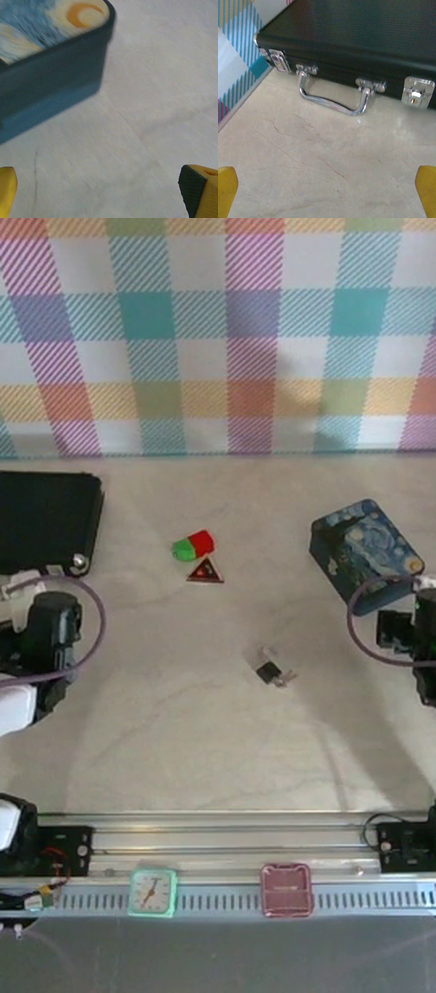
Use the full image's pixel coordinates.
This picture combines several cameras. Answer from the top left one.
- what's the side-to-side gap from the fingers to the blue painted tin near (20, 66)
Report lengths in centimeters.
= left by 4
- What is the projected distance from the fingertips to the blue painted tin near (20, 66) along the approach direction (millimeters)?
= 12
